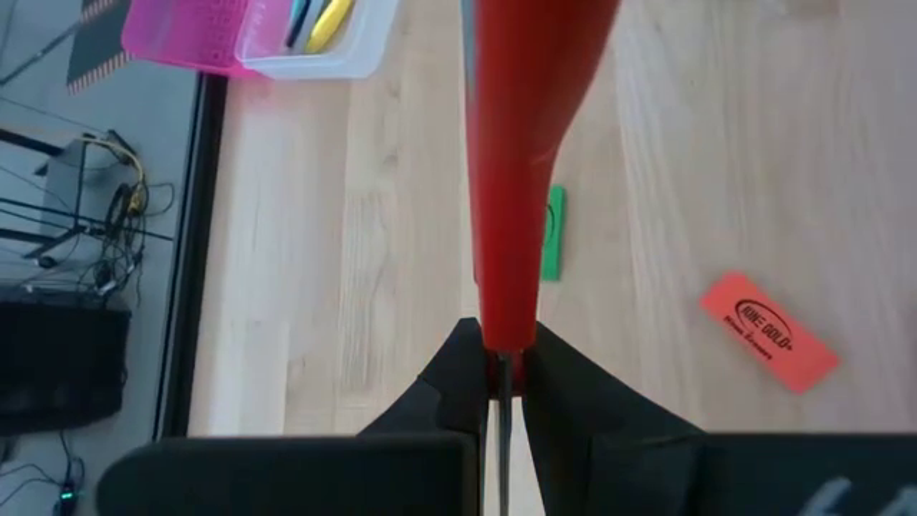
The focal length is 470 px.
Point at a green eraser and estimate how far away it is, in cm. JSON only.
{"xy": [555, 260], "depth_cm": 23.4}
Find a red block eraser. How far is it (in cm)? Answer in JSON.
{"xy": [797, 357], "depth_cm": 17.8}
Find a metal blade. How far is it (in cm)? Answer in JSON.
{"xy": [505, 359], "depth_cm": 8.5}
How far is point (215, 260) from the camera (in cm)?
39.0
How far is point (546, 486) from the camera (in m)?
0.079
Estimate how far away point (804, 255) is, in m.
0.185
